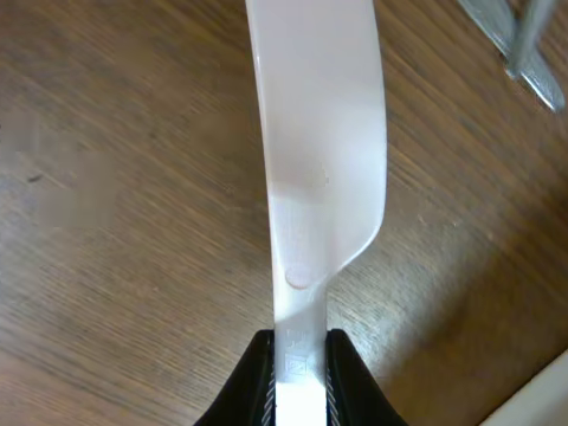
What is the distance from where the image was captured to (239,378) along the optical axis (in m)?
0.069

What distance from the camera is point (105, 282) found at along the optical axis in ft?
0.514

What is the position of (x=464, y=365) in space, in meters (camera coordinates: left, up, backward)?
(-0.081, -0.068, -0.167)

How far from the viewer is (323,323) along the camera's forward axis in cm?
9.2

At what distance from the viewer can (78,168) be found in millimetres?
138

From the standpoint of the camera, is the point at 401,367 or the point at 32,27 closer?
the point at 32,27

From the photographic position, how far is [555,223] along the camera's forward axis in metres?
0.137

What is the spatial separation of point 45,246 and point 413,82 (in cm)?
14.7

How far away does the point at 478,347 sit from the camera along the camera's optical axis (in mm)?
162

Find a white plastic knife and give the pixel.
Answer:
[316, 154]

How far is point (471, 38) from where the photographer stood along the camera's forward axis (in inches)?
4.51

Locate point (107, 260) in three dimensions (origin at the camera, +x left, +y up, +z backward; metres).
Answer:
(0.068, -0.019, -0.152)

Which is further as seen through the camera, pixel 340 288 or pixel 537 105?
pixel 340 288

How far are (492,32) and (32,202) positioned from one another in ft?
0.546

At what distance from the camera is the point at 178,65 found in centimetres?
12.2

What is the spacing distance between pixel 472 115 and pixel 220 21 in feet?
0.281

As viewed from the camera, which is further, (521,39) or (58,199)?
(58,199)

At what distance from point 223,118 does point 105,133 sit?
0.040 meters
